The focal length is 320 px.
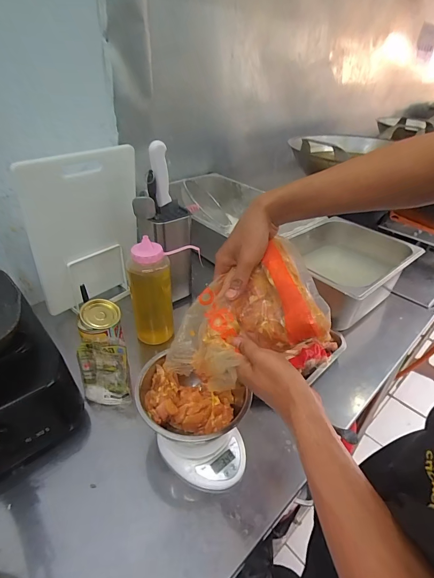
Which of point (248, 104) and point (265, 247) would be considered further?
point (248, 104)

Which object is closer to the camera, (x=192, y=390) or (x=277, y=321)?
(x=277, y=321)

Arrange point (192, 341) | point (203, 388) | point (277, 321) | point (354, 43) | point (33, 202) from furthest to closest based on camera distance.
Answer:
point (354, 43) > point (33, 202) > point (203, 388) > point (192, 341) > point (277, 321)

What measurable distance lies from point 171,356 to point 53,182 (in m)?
0.425

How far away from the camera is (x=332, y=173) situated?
40.4 centimetres

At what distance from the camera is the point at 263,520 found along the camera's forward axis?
45.0cm

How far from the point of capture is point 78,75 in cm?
75.1

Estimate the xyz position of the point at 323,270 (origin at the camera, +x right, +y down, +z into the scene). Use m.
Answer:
(0.308, -0.055, 0.936)

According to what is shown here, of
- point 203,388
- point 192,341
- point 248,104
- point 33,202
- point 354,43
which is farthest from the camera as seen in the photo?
point 354,43

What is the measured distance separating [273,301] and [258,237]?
0.088 m

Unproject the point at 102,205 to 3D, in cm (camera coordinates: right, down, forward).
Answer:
(-25.1, -18.3, 71.2)

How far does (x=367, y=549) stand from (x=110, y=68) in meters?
0.999

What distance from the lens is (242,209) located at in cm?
119.0

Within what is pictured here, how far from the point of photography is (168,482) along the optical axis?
572 mm

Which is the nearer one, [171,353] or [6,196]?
[171,353]

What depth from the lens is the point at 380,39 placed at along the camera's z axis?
1.710 metres

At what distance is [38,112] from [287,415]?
0.840m

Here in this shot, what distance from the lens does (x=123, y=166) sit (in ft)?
2.284

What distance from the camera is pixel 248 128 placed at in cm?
139.8

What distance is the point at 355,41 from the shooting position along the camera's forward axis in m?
1.554

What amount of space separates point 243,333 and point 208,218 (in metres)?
0.692

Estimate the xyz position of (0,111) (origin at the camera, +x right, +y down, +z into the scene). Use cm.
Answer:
(-47.7, -39.0, 71.3)

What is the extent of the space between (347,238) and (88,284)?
73.1 centimetres
